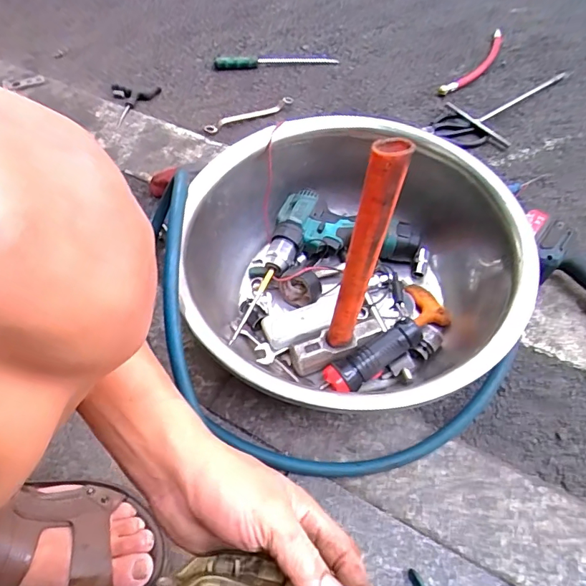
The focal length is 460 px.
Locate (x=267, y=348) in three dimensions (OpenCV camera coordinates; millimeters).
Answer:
(-33, 72, 592)

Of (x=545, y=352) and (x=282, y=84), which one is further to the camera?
(x=282, y=84)

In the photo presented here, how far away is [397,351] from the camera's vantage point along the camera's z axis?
0.562m

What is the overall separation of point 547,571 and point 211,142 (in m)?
0.787

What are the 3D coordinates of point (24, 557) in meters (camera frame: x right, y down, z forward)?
(-0.235, 0.232, 0.402)

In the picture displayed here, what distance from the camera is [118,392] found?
0.299 m

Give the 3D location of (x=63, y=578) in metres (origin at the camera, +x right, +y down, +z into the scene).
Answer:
(-0.202, 0.252, 0.404)

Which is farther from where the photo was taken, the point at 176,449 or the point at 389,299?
the point at 389,299

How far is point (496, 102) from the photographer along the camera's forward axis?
895 millimetres

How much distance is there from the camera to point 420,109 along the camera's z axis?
90.0cm

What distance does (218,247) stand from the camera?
63.1 cm

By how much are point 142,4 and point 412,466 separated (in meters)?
1.239

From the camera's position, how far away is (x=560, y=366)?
0.594m

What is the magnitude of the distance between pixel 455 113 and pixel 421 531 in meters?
0.738

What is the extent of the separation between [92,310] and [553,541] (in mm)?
542

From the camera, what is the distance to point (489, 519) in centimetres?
49.8

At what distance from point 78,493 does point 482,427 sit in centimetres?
45.5

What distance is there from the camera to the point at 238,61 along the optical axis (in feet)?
3.231

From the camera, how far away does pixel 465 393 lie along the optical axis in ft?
1.887

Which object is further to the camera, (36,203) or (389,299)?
(389,299)

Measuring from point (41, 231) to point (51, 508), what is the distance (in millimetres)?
402

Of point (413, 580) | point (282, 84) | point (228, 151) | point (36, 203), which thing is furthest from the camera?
point (282, 84)

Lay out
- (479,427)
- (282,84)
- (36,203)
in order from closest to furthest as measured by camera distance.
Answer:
1. (36,203)
2. (479,427)
3. (282,84)
